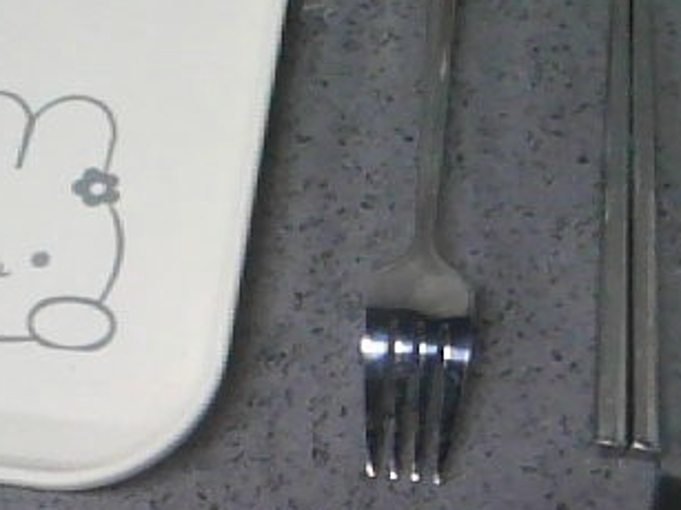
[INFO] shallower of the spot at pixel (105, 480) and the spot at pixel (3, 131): spot at pixel (105, 480)
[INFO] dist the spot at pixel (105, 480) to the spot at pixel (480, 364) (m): 0.088
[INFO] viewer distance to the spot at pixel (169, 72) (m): 0.289
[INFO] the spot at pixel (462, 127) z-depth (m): 0.283
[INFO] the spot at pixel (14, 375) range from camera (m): 0.248
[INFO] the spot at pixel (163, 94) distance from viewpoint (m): 0.286
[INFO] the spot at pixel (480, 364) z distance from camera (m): 0.251
